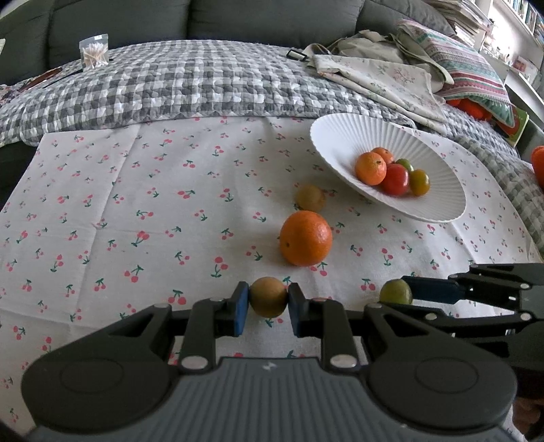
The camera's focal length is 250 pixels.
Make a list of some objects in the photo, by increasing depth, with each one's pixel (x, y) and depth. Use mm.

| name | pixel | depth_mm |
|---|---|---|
| orange fruit | [306, 237] | 182 |
| orange fruit | [370, 168] | 247 |
| red cherry tomato | [395, 183] | 259 |
| orange fruit | [388, 157] | 288 |
| white fluted plate | [339, 139] | 305 |
| gray checkered quilt | [144, 82] | 312 |

